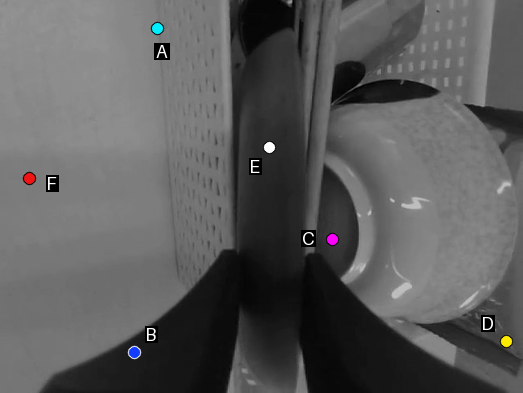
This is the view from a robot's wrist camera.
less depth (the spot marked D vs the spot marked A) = spot marked D
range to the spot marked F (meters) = 0.189
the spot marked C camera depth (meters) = 0.151
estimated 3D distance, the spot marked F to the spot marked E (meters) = 0.142
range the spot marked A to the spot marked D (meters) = 0.213
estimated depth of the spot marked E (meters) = 0.099
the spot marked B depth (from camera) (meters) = 0.065
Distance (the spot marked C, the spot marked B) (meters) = 0.098
